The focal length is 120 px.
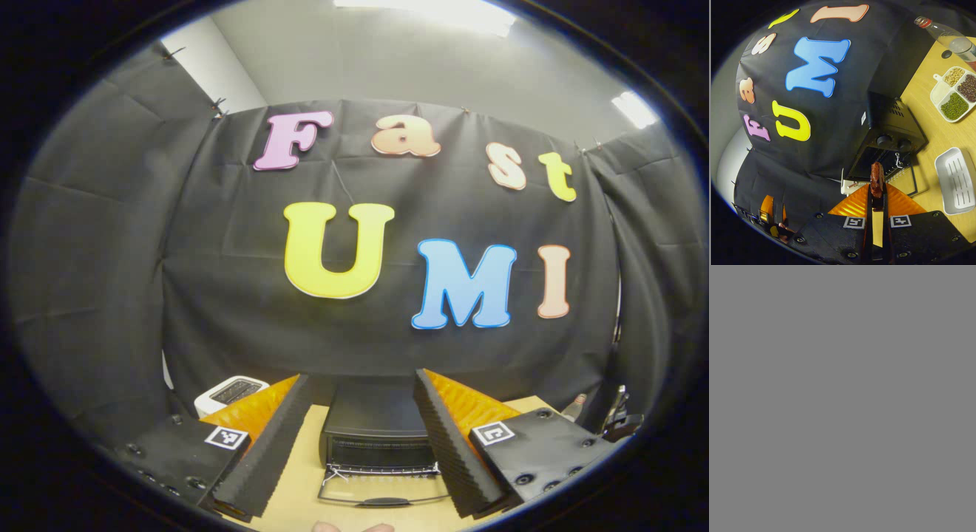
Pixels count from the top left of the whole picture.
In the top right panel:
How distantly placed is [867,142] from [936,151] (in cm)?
19.2

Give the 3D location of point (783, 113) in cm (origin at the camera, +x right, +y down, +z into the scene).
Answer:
(-41.1, -13.6, 70.8)

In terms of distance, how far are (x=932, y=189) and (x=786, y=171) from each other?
1.237 metres

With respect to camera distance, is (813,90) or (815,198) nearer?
(813,90)

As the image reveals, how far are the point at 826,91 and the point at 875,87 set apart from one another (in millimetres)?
253

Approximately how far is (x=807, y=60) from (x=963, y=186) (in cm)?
77.0

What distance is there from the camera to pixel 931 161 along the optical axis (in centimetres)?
24.7

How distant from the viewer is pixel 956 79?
0.542 feet

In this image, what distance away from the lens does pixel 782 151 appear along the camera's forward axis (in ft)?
3.122

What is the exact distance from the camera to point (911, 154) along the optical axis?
0.351m

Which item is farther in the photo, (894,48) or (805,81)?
(805,81)

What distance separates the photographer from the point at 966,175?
116 mm

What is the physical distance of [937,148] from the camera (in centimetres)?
23.7

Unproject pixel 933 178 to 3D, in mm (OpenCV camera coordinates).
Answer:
(226, 141, 219)

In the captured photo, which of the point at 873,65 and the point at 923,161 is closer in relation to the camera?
the point at 923,161

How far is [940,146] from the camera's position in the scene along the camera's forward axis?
0.750ft

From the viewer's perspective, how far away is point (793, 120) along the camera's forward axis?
0.738 metres
